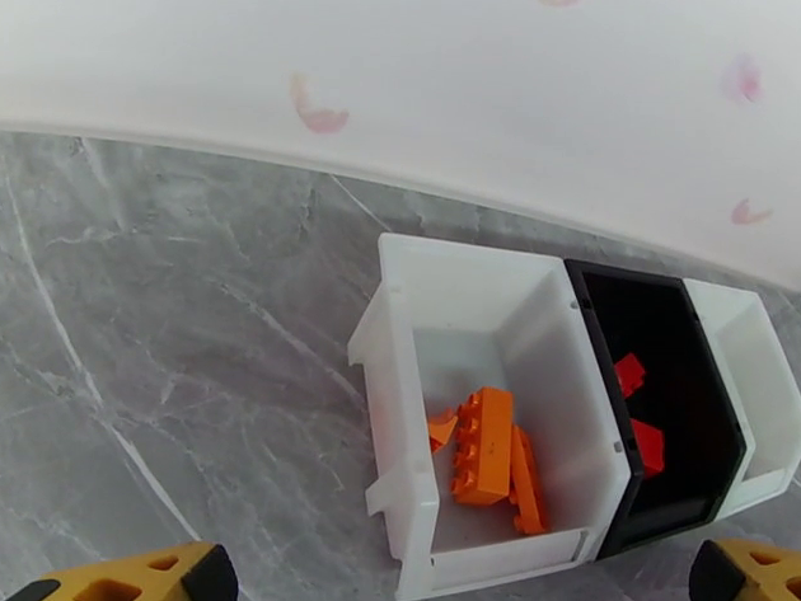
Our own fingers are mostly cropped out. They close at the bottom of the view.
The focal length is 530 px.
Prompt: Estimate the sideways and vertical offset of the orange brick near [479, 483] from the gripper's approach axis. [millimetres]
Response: right 6 / down 121

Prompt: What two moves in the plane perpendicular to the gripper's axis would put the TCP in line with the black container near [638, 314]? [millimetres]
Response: right 133 / down 96

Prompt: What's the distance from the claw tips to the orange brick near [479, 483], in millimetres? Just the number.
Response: 190

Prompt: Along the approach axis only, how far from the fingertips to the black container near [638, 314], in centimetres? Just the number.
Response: 29.4

